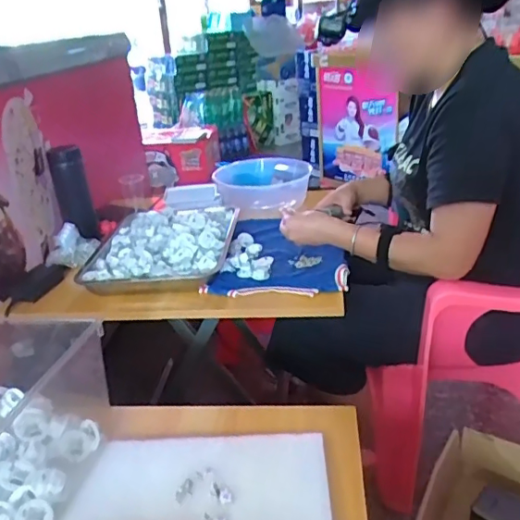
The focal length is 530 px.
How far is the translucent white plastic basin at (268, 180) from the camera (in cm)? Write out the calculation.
Opposite edges: (211, 177), (310, 177)
Real size ≈ 25.6 cm
Size in the image = 310 - 211 = 99 px
Distance = focal length · real size / size in the image = 530 · 25.6 / 99 = 137.1 cm
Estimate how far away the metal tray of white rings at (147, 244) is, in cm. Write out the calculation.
Opposite edges: (79, 269), (224, 260)
Real size ≈ 30.8 cm
Size in the image = √((224 - 79)² + (269 - 260)²) = 145 px
Distance = focal length · real size / size in the image = 530 · 30.8 / 145 = 112.6 cm
